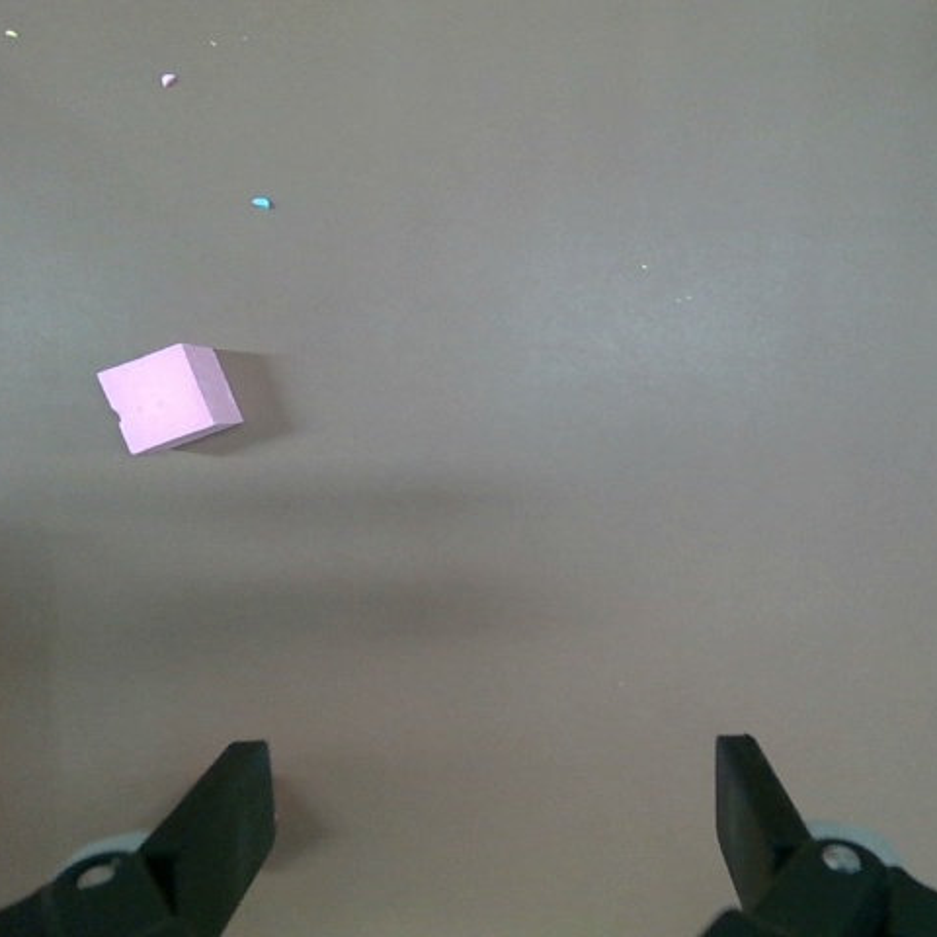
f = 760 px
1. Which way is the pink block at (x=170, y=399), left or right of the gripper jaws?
Left
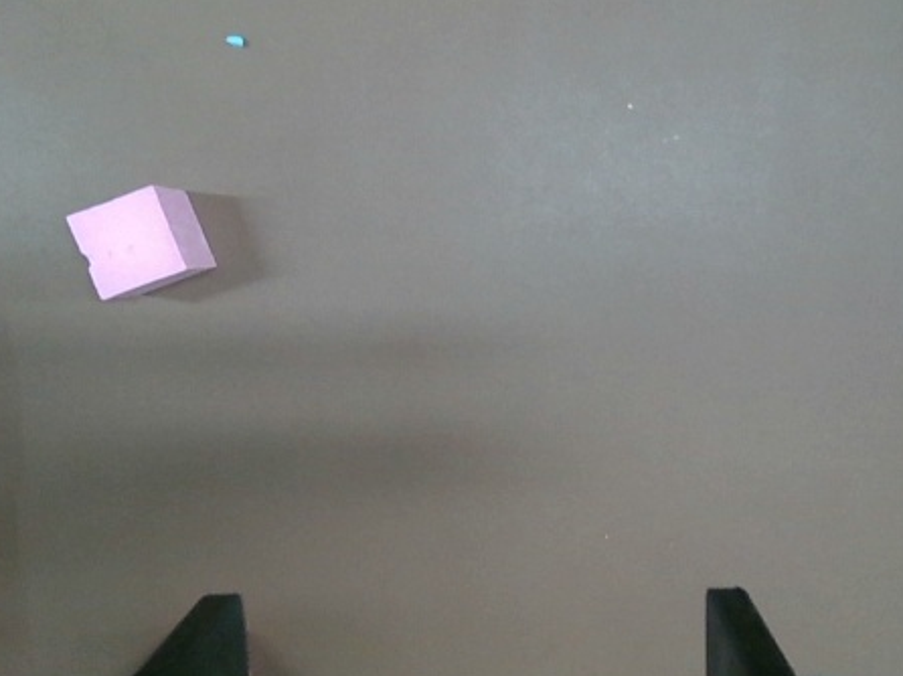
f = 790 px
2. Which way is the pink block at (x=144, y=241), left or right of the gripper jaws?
Left
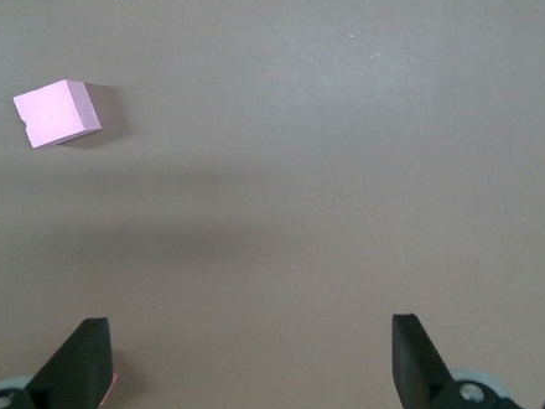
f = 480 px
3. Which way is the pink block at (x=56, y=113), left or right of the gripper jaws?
Left
